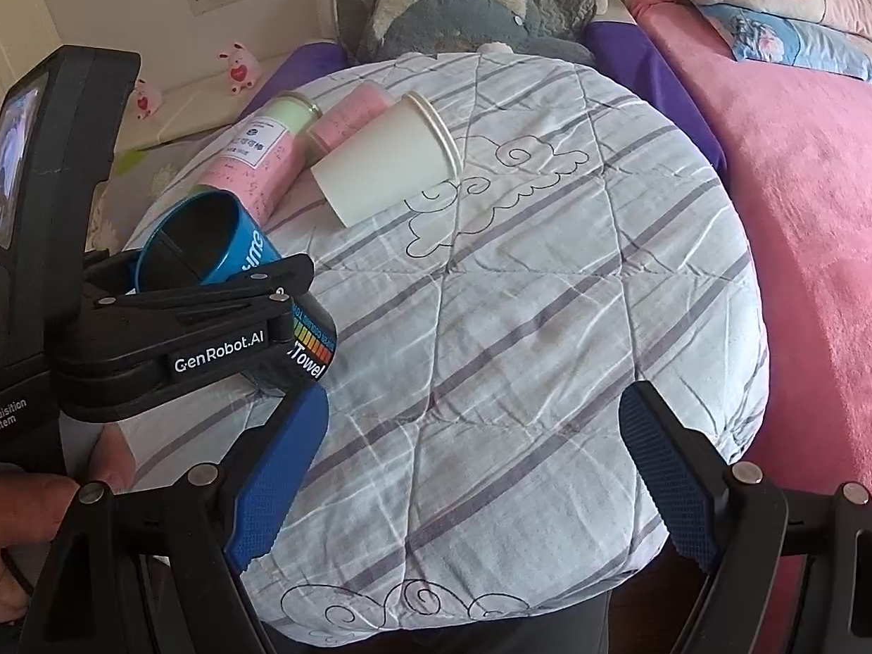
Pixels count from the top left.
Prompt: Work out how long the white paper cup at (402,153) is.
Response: 0.093 m

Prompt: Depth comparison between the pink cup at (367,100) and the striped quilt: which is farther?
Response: The pink cup

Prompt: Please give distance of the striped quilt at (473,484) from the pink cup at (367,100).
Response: 0.288 m

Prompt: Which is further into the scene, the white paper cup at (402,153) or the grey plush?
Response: The grey plush

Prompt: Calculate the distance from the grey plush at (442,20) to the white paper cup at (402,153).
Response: 0.743 m

